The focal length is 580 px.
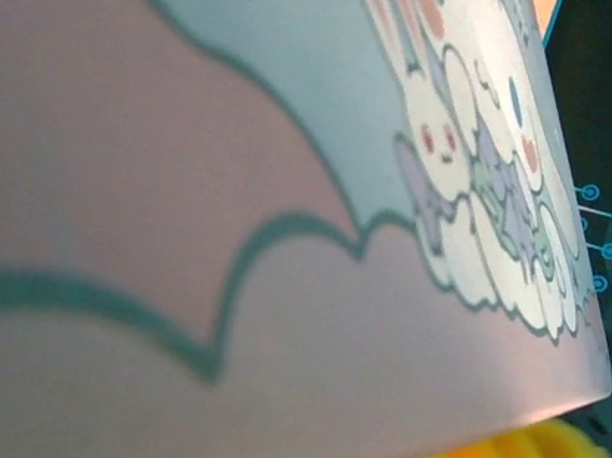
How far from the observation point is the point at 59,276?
41 mm

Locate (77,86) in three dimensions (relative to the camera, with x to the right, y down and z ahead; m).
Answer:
(-0.018, -0.011, 0.046)

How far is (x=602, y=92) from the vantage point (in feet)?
2.093

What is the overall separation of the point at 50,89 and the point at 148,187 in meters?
0.010

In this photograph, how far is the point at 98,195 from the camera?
0.147 feet

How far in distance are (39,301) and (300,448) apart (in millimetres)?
28

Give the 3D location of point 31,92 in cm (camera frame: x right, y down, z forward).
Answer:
(-2.0, -1.0, 4.3)

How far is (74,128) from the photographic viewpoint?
45mm

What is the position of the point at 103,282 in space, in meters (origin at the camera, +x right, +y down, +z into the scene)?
(-0.015, 0.004, 0.043)

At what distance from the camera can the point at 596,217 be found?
622 mm

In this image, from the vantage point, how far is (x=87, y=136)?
45 mm

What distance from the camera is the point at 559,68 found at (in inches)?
26.07

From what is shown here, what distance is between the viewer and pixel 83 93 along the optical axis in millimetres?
46

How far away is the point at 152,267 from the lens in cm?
4.7
